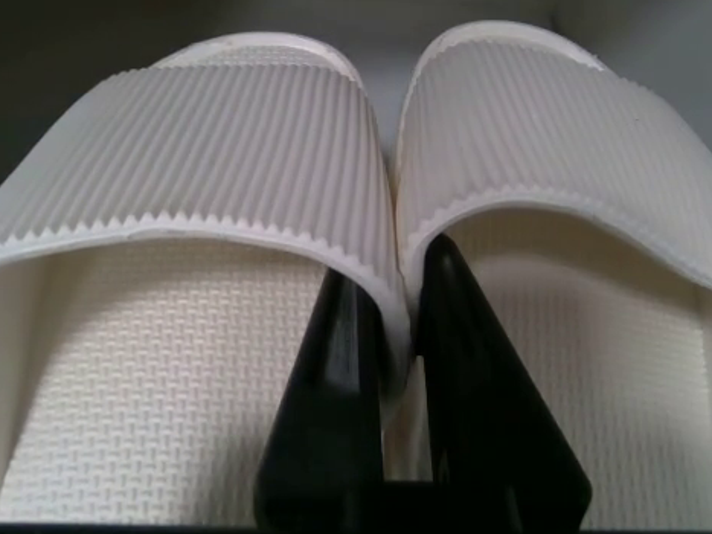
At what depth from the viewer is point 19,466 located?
105mm

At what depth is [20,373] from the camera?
11.6cm

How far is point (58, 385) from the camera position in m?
0.11

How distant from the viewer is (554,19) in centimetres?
33.5

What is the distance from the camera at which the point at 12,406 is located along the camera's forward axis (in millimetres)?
114

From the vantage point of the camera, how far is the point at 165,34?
0.33 m
